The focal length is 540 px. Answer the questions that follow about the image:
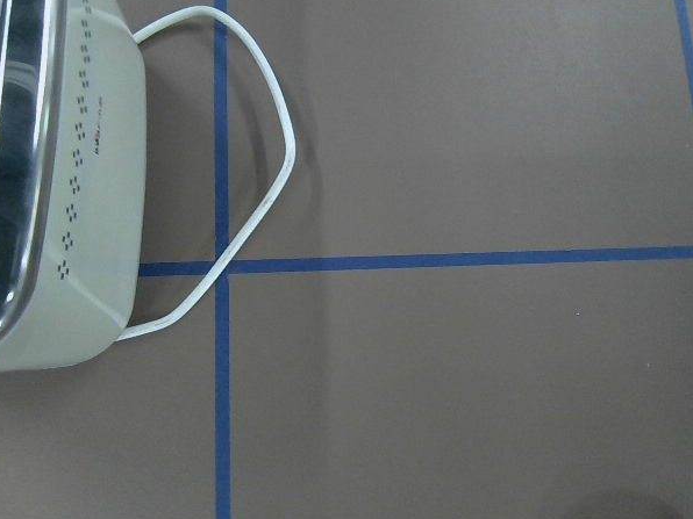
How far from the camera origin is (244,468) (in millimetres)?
376

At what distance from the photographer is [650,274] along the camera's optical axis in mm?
433

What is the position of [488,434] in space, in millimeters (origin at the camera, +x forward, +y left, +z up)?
(400, -105, -129)

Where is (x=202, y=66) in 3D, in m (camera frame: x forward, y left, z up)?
(0.416, 0.111, 0.150)

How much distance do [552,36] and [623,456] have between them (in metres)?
0.342

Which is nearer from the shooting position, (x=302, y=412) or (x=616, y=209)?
(x=302, y=412)

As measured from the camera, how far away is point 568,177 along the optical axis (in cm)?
43.7

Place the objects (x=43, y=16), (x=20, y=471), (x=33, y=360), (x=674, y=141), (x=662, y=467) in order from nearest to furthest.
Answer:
(x=43, y=16) < (x=33, y=360) < (x=20, y=471) < (x=662, y=467) < (x=674, y=141)

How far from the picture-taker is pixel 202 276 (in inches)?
15.43

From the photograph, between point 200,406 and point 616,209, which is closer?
point 200,406

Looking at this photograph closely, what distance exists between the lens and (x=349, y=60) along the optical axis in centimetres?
43.1

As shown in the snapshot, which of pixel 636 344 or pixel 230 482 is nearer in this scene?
pixel 230 482

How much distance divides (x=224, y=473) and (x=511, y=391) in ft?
0.706

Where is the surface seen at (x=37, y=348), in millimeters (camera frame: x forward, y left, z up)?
(257, 148, -43)

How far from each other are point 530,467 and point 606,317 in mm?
129

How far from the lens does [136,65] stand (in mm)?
362

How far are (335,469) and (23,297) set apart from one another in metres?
0.248

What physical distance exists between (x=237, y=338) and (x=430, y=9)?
0.308 m

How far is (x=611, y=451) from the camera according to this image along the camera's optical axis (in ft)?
1.339

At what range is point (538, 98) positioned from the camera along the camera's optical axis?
0.445 m

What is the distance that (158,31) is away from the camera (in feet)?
1.363

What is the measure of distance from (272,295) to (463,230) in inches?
6.11

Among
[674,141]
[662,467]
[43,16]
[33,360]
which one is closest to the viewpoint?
[43,16]
